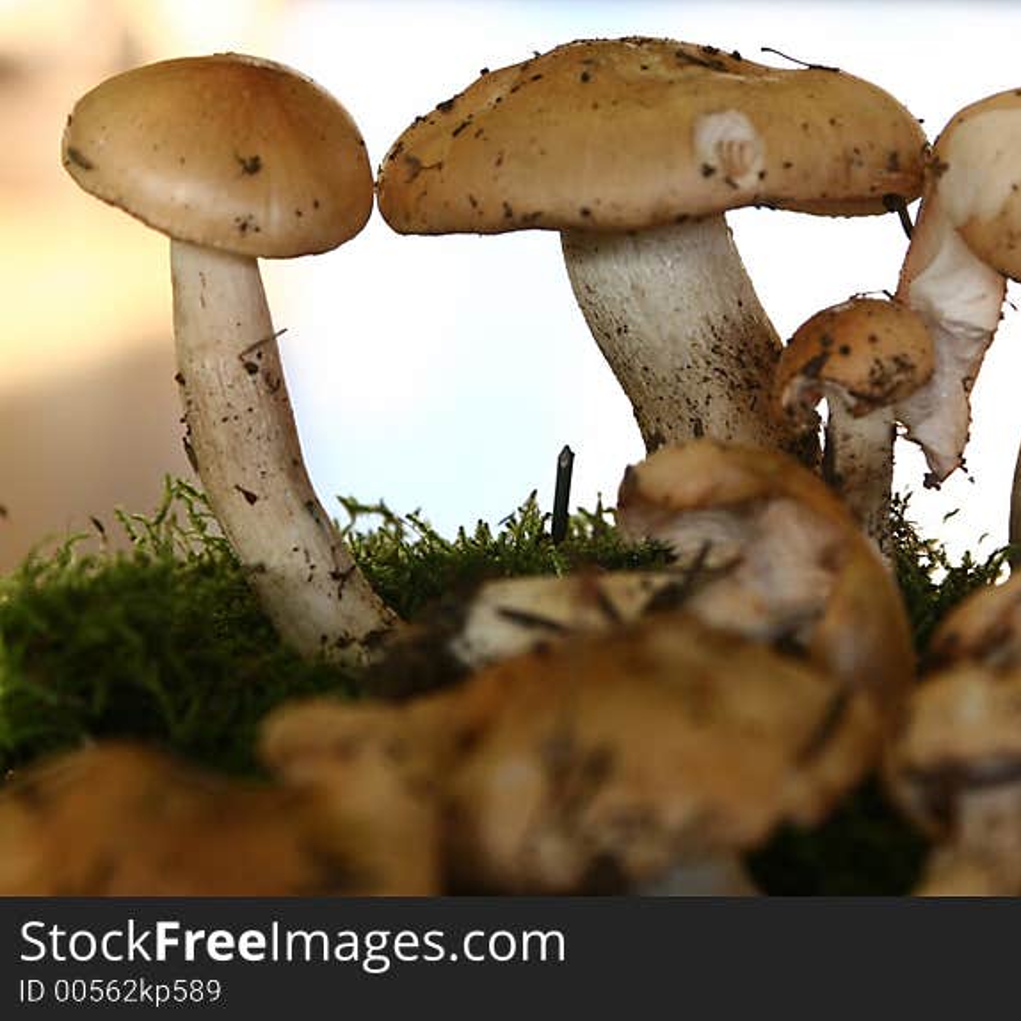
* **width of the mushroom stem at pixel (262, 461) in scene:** 15 millimeters
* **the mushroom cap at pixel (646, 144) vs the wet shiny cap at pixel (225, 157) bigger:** the mushroom cap
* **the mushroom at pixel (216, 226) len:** 81 millimeters
